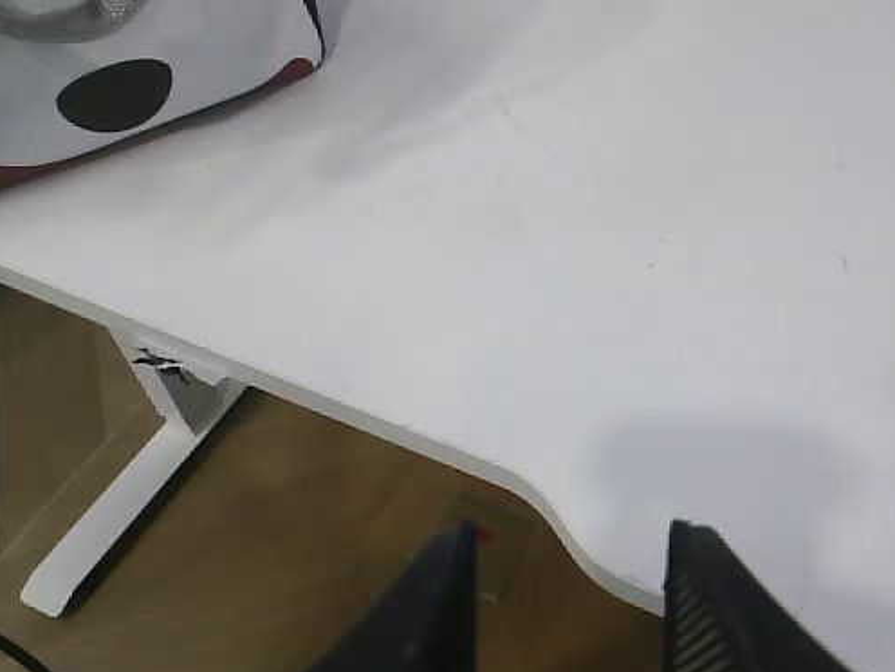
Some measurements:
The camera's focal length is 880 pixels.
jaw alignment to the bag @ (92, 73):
21.4 cm to the left; 4.0 cm up
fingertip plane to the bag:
34.8 cm
